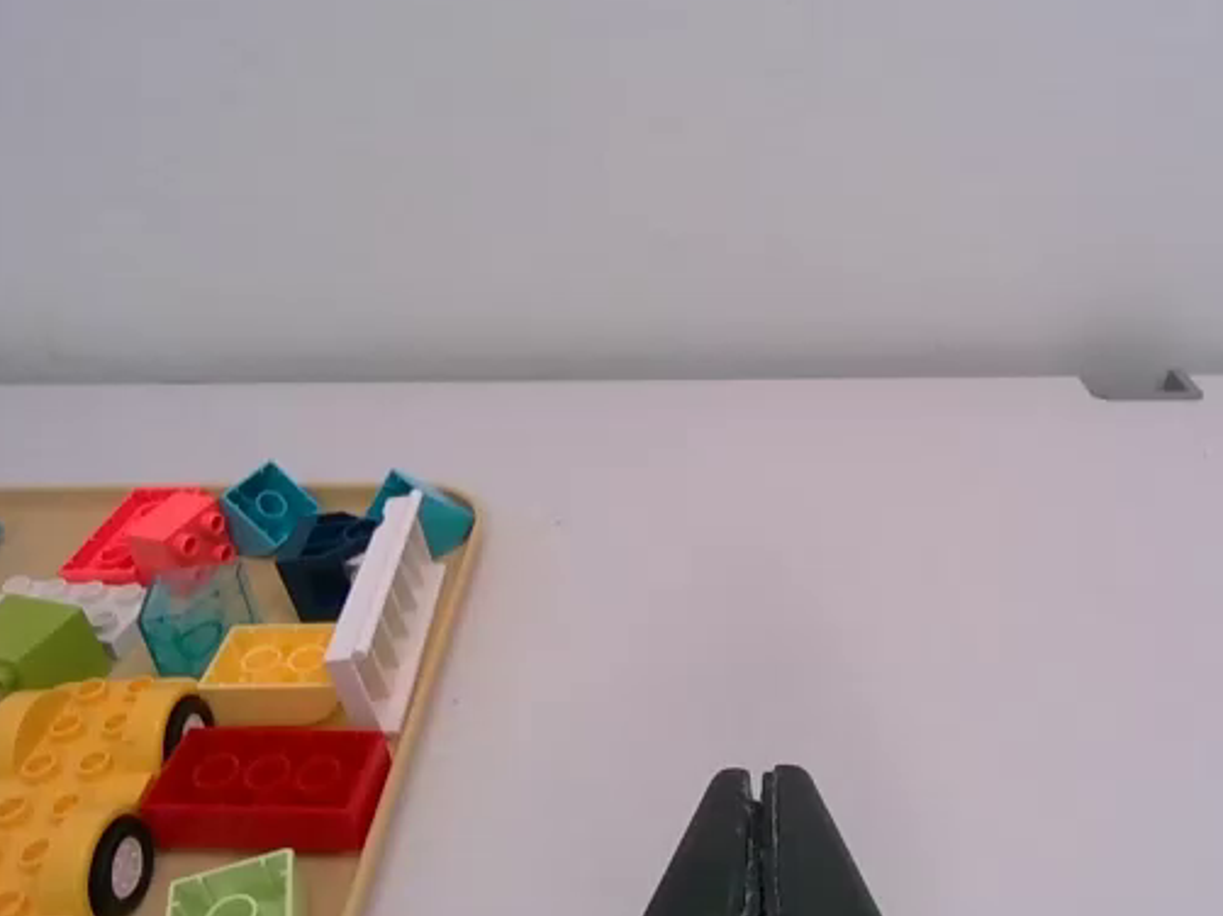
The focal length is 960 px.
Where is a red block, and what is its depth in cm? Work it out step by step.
Pixel: (269, 788)
Opposite edges: (153, 785), (381, 793)
Size in the image = sqrt((381 - 153)^2 + (793 - 785)^2) = 228 px
Physical size ≈ 6.8 cm
Distance = focal length * physical size / size in the image = 960 * 6.8 / 228 = 28.6 cm
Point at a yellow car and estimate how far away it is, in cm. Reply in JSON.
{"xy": [47, 807], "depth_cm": 28.2}
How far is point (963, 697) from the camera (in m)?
0.352
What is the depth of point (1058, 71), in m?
0.503
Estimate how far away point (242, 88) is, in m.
0.489
